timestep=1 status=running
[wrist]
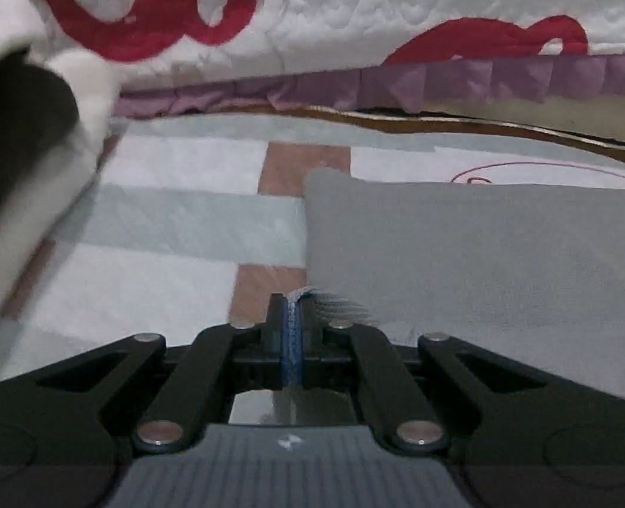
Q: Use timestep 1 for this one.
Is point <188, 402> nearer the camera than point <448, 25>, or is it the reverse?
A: Of point <188, 402> and point <448, 25>, the shallower in depth is point <188, 402>.
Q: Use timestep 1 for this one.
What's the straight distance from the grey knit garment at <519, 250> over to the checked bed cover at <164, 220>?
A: The distance from the grey knit garment at <519, 250> to the checked bed cover at <164, 220> is 25.6 cm.
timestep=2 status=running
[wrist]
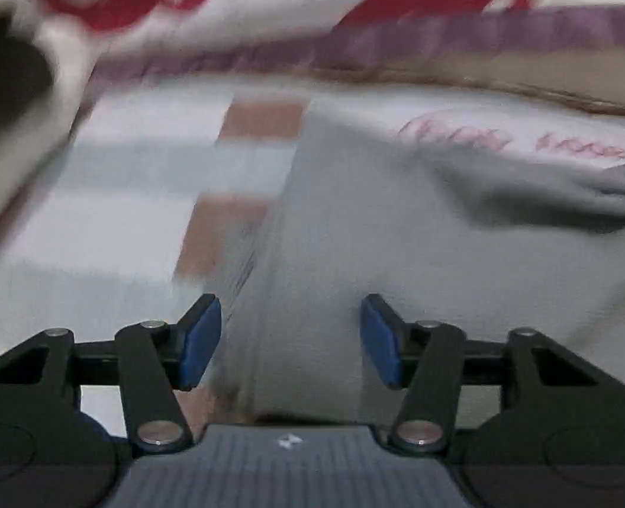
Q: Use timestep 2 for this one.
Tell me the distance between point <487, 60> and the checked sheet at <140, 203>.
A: A straight line from point <487, 60> to the checked sheet at <140, 203> would be 34.9 cm long.
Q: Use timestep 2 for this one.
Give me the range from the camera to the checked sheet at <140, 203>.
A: In camera coordinates, the checked sheet at <140, 203> has a depth of 29.1 cm.
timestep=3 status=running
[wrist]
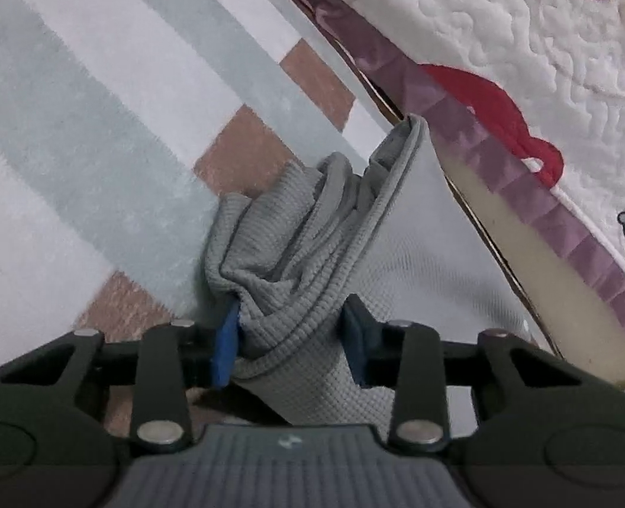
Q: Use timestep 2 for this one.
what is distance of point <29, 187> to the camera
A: Point <29, 187> appears at a camera distance of 29.3 cm.
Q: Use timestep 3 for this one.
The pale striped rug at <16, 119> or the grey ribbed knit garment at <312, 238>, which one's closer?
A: The nearer to the camera, of the grey ribbed knit garment at <312, 238> and the pale striped rug at <16, 119>, is the pale striped rug.
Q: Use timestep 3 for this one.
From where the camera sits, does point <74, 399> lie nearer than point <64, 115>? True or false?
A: true
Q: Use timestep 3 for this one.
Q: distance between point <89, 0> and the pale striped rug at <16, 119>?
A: The distance separating point <89, 0> and the pale striped rug at <16, 119> is roughly 9.0 cm.
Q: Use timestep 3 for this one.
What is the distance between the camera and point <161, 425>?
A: The camera's distance to point <161, 425> comes out to 6.5 cm.
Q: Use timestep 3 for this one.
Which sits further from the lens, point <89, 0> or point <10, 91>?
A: Looking at point <10, 91> and point <89, 0>, the one further back is point <89, 0>.
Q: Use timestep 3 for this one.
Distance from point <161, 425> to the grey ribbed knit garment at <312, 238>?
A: The real-world distance between the grey ribbed knit garment at <312, 238> and point <161, 425> is approximately 12.6 cm.
